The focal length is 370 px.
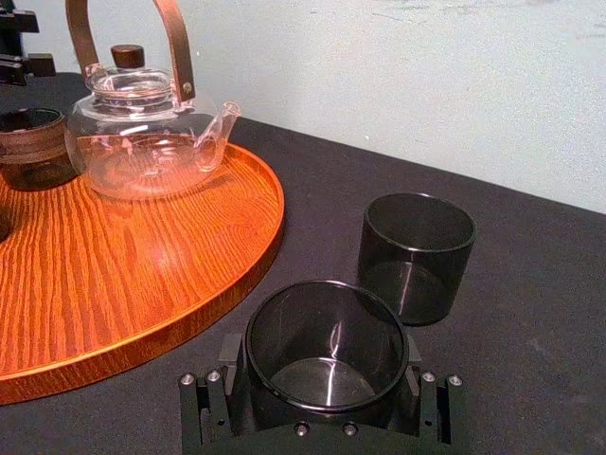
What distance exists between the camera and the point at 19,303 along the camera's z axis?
0.237m

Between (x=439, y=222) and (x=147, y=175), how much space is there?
0.240 meters

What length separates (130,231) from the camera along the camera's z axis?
0.304 metres

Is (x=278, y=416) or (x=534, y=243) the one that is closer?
(x=278, y=416)

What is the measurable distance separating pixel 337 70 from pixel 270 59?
4.09 inches

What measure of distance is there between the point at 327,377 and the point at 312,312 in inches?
1.33

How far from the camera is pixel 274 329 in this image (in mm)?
183

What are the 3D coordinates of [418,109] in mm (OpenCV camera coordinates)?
(126, -138, 413)

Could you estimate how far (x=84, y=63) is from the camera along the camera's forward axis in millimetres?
345

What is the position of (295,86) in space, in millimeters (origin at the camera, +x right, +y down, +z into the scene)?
(-12, -193, 490)

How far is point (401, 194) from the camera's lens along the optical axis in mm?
253

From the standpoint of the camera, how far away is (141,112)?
0.309m

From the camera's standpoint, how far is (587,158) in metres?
0.345

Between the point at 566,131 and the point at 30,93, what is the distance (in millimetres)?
802

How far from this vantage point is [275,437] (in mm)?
117

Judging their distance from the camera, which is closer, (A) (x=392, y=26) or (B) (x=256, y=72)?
(A) (x=392, y=26)

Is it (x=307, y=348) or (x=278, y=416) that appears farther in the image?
(x=307, y=348)
